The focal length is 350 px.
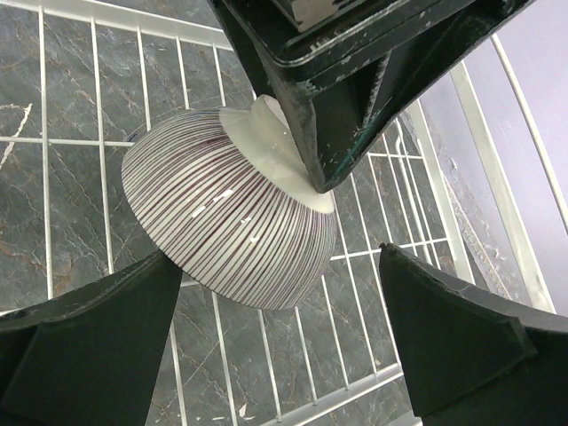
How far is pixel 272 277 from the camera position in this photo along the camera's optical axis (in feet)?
0.442

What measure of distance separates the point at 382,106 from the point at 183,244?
0.279ft

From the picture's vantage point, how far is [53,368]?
0.214ft

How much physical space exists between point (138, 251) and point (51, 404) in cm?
16.4

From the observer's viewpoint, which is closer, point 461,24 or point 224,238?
point 461,24

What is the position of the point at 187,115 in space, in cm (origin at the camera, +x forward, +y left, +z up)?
(14.4, 4.0, 4.1)

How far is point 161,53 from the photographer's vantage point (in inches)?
11.00

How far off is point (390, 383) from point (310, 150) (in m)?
0.264

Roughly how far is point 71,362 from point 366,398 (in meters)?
0.266

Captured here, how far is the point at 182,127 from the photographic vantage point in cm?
13.7

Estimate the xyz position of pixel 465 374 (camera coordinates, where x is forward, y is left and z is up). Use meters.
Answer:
(0.079, -0.042, -0.037)

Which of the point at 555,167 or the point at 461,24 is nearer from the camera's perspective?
the point at 461,24

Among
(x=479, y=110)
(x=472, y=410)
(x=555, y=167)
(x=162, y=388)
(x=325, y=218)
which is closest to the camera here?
(x=472, y=410)

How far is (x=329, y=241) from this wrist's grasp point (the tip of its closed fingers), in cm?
2.3

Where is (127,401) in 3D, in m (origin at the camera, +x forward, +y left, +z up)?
(0.096, 0.044, -0.053)

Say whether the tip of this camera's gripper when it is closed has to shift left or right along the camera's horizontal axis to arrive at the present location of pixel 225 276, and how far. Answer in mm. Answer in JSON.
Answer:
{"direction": "left", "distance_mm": 20}

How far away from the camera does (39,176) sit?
0.684ft

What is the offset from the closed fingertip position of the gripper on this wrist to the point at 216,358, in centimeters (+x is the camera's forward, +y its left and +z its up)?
(8.0, 4.3, -8.0)

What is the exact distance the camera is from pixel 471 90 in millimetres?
303

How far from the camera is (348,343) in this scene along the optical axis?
289 mm

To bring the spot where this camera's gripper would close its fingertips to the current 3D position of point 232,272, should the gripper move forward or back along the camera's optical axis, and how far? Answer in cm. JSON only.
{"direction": "back", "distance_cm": 2.2}

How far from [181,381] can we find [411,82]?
20.9cm

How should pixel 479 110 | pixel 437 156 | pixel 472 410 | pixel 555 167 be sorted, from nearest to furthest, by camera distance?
1. pixel 472 410
2. pixel 479 110
3. pixel 555 167
4. pixel 437 156

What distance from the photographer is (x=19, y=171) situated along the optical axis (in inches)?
8.03

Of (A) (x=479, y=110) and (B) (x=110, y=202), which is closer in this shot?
(B) (x=110, y=202)

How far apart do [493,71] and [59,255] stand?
0.409 meters

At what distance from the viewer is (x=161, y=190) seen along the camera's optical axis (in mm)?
126
